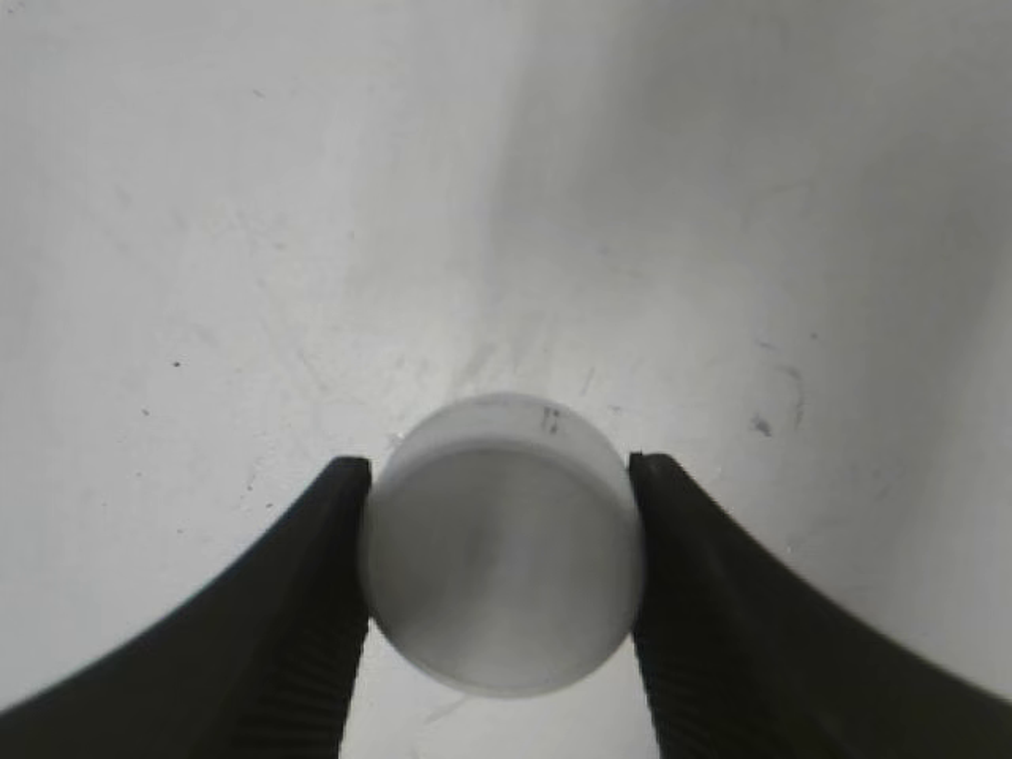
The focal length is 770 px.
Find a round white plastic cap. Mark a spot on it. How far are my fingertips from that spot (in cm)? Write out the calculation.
Where the fingertips would meet: at (502, 513), depth ≈ 12.1 cm
Round white plastic cap: at (503, 546), depth ≈ 10.3 cm
Forward = object depth - fingertip depth = 10.3 - 12.1 = -1.8 cm
Right of the fingertips ≈ 0.0 cm
Down from the fingertips ≈ 0.0 cm
Distance = √(forward² + right² + down²) = √((-1.8)² + 0.0² + 0.0²) = 1.8 cm
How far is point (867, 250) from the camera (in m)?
0.173
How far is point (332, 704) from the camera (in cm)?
9.5
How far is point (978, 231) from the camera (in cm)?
16.9
